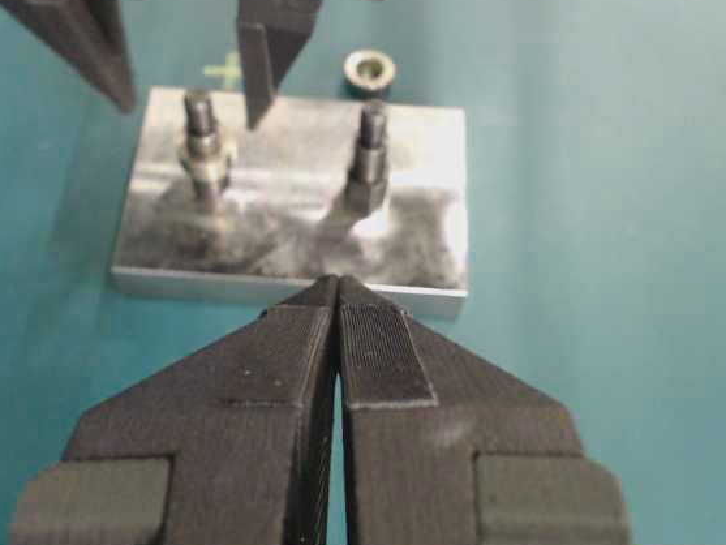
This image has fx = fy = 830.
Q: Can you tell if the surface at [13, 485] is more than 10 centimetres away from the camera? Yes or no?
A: Yes
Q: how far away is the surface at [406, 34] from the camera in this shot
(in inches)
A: Its depth is about 15.6 inches.
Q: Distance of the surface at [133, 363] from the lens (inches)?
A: Its depth is about 12.2 inches.
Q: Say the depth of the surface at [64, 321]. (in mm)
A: About 316 millimetres.
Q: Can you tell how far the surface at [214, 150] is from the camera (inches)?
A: Estimated at 12.1 inches.
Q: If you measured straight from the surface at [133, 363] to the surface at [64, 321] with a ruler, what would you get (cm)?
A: approx 3.3 centimetres
